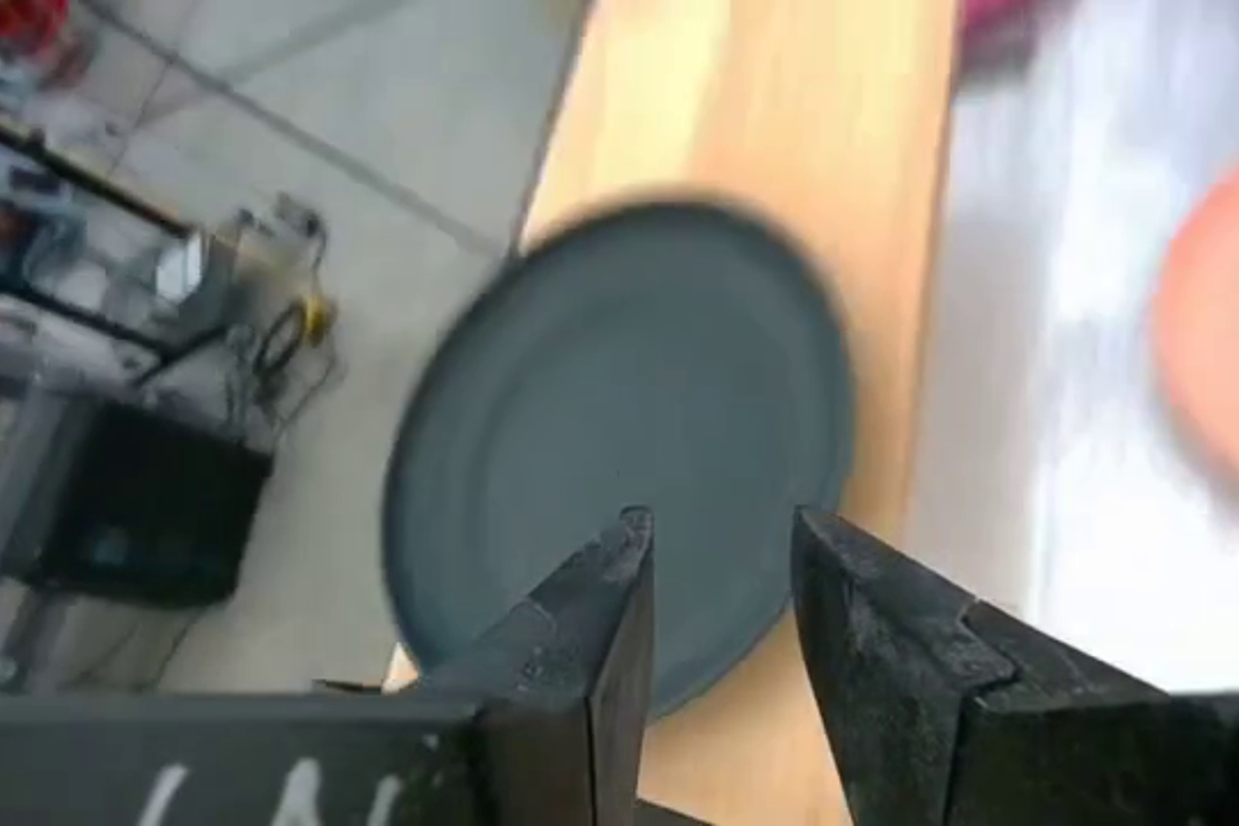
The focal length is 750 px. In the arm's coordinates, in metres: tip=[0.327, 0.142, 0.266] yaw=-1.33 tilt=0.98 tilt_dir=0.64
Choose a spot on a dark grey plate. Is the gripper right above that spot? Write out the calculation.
Dark grey plate: pixel (639, 379)
Going straight down, the gripper lands at: (1010, 743)
Error right in the picture ~ -0.078 m
Error up in the picture ~ 0.110 m
Picture right, in the arm's axes = (cos(yaw), sin(yaw)) = (cos(-1.33), sin(-1.33)) = (0.238, -0.971)
Picture up, in the arm's axes = (-sin(yaw), cos(yaw)) = (0.971, 0.238)
Move = error right * picture right + error up * picture up = -0.078 * (0.238, -0.971) + 0.110 * (0.971, 0.238) = (0.088, 0.102) m
Target = tip + move = (0.327, 0.142) + (0.088, 0.102) = (0.415, 0.244) m
Distance to move = sqrt(0.088**2 + 0.102**2) = 0.135 m
Lined up (within 0.02 m)? 0.135 >= 0.02, so no
